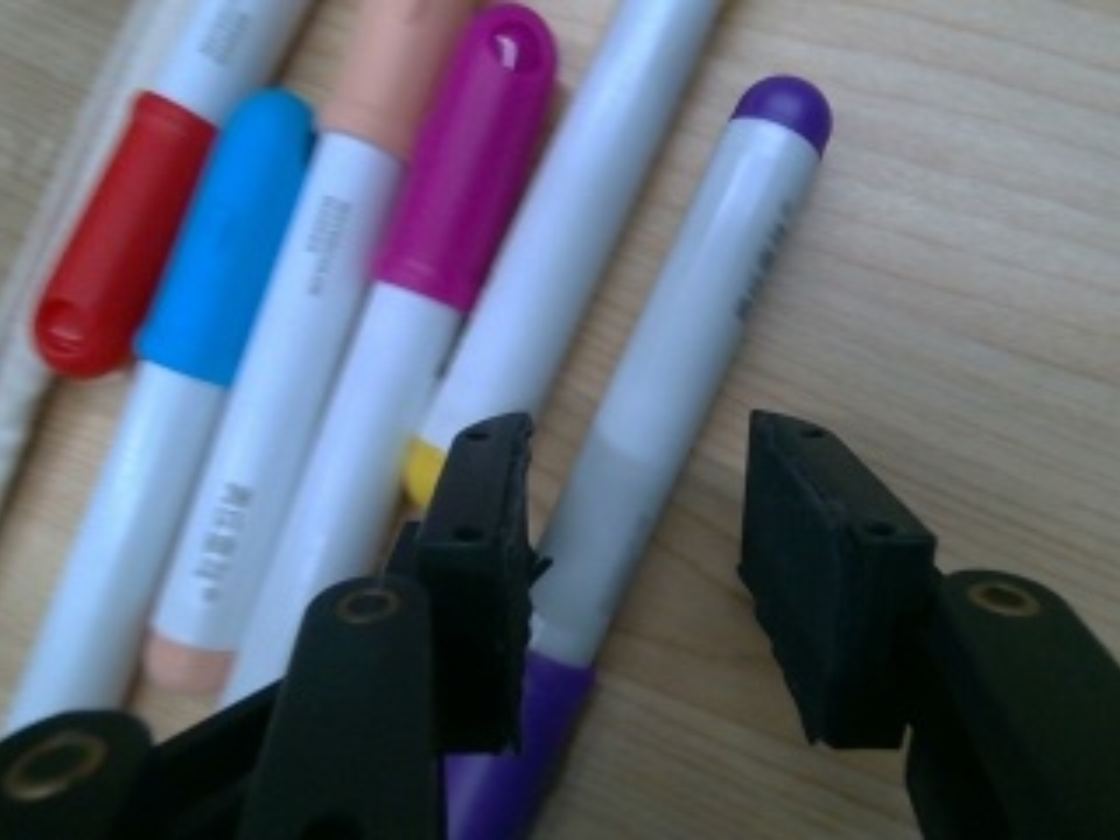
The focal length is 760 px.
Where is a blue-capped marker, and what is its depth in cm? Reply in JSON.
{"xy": [194, 334], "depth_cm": 11.6}
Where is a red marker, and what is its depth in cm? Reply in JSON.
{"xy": [236, 36], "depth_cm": 12.1}
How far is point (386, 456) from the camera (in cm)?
11.3
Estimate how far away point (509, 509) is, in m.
0.074
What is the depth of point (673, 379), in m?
0.107
